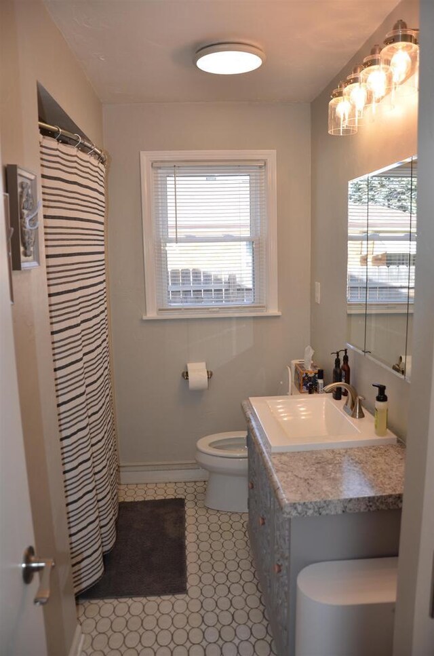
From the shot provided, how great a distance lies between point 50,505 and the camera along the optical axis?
184 cm

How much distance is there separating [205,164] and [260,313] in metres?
1.01

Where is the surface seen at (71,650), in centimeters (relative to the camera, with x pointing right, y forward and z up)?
(-57, 200, -126)

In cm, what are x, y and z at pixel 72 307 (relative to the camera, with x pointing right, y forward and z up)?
(-61, 218, 9)

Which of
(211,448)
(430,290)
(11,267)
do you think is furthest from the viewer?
(211,448)

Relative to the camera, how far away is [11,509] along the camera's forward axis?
1017 mm

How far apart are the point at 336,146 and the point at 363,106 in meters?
0.65

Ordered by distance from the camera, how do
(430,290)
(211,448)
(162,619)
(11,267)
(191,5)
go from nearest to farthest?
1. (430,290)
2. (11,267)
3. (191,5)
4. (162,619)
5. (211,448)

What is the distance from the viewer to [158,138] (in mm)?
3188

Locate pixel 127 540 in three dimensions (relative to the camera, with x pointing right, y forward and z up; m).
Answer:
(-0.50, 2.84, -1.17)

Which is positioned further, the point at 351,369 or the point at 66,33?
the point at 351,369

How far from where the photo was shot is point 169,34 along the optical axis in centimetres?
213

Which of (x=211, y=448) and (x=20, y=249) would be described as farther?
(x=211, y=448)

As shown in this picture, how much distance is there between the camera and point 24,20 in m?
1.68

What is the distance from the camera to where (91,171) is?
2.49 m

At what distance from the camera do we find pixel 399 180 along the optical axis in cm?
198

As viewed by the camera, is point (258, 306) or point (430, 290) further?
point (258, 306)

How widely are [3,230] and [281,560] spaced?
1.44 meters

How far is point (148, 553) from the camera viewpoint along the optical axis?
8.90 feet

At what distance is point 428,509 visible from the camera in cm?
108

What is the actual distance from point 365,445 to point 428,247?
1.18 metres

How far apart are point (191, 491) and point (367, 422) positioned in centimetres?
158

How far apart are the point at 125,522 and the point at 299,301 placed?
1.74m
